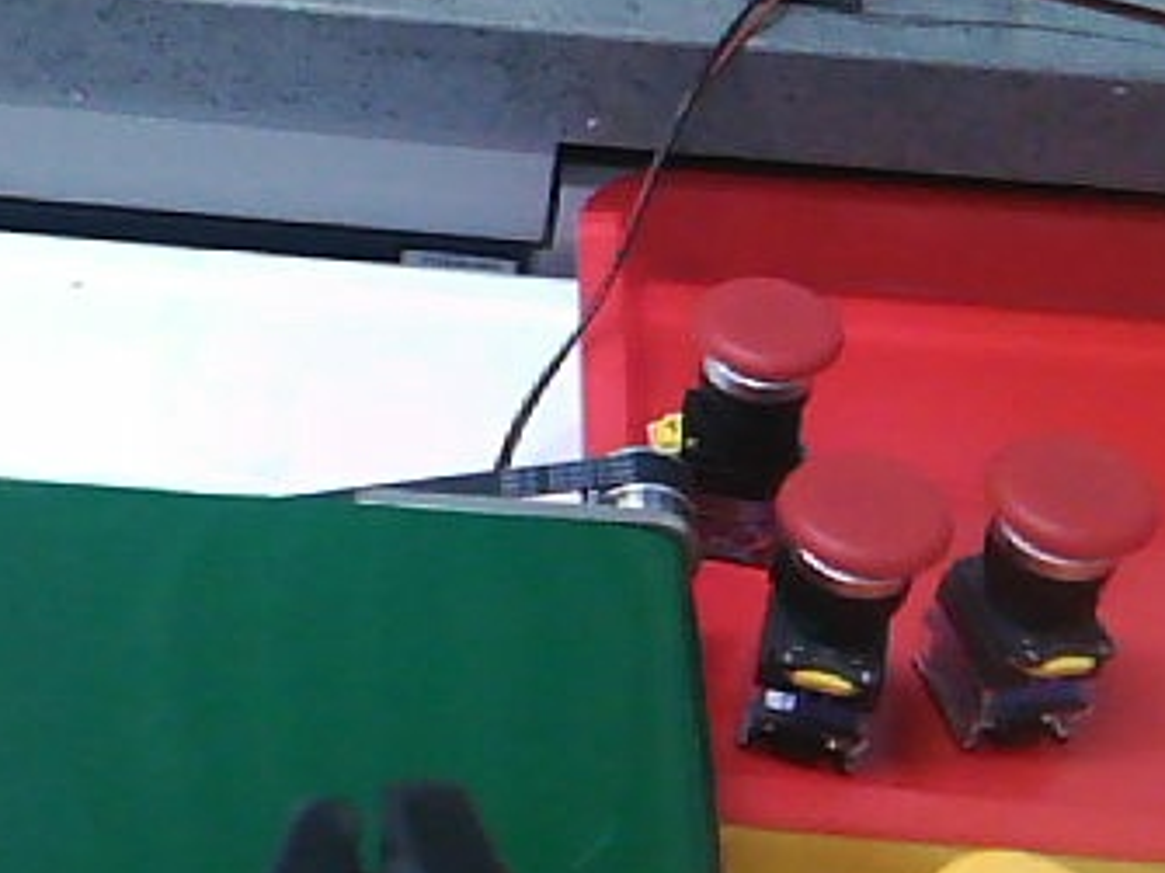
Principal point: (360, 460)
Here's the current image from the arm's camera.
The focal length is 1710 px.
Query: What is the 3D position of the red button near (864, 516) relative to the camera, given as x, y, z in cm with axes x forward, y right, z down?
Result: (38.2, 11.2, 1.2)
